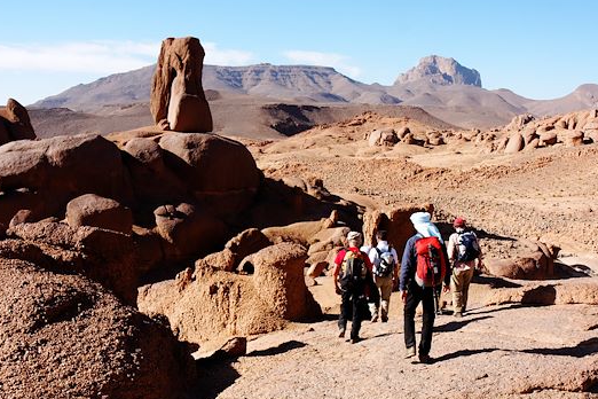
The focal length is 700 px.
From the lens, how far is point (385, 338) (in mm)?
8679

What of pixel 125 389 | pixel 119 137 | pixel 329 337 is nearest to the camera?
pixel 125 389

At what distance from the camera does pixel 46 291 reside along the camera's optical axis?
6827 mm

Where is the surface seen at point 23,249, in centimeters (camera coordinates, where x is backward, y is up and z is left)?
(-784, -56, 311)

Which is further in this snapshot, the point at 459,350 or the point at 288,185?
the point at 288,185

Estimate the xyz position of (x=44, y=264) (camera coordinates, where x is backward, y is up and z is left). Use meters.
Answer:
(-7.95, -0.74, 2.92)

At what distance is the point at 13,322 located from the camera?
6.49 m

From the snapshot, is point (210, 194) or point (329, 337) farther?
point (210, 194)

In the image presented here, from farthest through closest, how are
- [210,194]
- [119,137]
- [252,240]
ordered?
[119,137] > [210,194] > [252,240]

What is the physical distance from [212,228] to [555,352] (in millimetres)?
12379

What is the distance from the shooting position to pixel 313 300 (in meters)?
11.2

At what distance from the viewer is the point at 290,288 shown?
1067cm

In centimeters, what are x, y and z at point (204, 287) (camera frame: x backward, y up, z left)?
(-1151, -144, 156)

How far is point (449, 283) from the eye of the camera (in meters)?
11.1

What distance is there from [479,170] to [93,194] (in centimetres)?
2463

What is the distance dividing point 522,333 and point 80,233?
5627 mm

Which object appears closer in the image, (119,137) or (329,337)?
(329,337)

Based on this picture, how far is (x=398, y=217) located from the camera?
15184 millimetres

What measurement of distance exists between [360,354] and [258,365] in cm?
116

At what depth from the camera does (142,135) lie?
23303mm

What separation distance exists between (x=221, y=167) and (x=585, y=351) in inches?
590

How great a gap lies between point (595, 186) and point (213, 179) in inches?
758

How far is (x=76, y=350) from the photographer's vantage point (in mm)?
6380
